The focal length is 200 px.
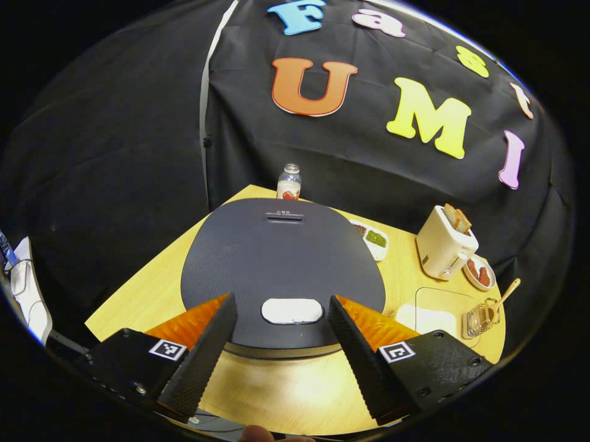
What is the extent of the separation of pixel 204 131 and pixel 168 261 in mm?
690

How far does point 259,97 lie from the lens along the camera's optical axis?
63.0 centimetres

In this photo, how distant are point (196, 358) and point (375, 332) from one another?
3.93 inches

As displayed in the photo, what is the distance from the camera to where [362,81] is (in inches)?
20.02

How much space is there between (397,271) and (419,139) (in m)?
0.53

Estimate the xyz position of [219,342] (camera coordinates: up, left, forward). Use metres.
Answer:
(-0.089, 0.048, 0.096)

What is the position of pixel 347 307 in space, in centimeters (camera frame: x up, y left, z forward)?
(-7.4, -4.0, 13.0)

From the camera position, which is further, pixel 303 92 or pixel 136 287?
pixel 303 92

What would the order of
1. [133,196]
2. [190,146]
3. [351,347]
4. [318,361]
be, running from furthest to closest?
[190,146]
[133,196]
[318,361]
[351,347]

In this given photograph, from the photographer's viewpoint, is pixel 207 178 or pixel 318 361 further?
pixel 207 178

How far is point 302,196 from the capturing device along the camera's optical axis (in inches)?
31.04

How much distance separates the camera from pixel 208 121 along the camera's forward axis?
71.9cm

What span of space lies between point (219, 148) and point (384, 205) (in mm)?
767

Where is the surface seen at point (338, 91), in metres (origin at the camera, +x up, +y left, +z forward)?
(0.540, -0.163, 0.559)

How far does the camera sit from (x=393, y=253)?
0.53 m

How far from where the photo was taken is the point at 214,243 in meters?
0.21

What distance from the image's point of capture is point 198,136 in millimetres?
731

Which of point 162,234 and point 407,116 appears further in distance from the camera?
point 162,234

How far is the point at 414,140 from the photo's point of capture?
565mm

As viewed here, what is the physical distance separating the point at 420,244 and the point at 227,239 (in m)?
0.55

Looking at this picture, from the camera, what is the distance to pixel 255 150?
740 millimetres

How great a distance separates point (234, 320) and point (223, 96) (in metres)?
0.90

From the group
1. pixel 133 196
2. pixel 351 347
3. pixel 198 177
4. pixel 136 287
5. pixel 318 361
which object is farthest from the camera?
pixel 198 177
